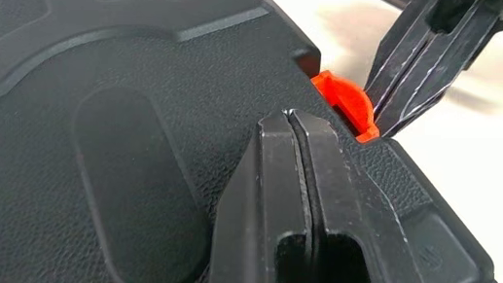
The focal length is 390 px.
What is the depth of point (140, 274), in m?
0.081
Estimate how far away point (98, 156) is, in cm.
9.8
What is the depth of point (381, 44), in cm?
14.1
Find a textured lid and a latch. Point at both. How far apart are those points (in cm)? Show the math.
Textured lid: pixel (121, 63), depth: about 11.8 cm
Latch: pixel (342, 100), depth: about 11.7 cm
Gap in the image plane: about 6.9 cm
Depth gap = 11.8 - 11.7 = 0.1 cm
Straight-line distance = sqrt(gap in the image plane^2 + depth gap^2) = sqrt(6.9^2 + 0.1^2) = 6.9 cm
